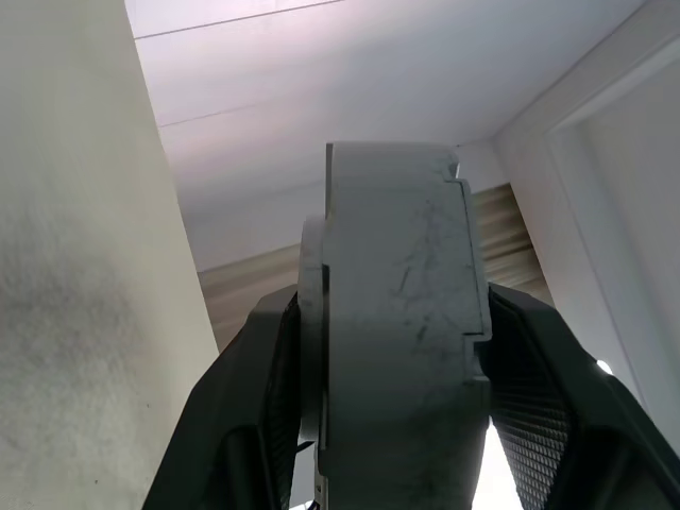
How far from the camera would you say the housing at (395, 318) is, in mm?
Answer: 78 millimeters.
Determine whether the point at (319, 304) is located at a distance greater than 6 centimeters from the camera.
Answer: Yes.
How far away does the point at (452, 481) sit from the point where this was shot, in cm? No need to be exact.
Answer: 7 centimeters.
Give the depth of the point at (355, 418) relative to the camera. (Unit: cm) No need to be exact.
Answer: 7 centimeters.
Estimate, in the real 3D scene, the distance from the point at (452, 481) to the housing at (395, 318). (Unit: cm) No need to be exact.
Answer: 3 centimeters.
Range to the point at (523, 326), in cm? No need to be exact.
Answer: 8 centimeters.
